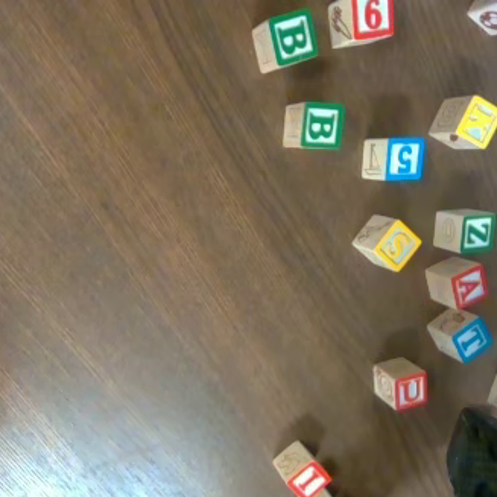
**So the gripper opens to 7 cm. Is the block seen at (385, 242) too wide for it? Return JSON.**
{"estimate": false}

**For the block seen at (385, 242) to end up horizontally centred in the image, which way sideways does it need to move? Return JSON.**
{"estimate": "left"}

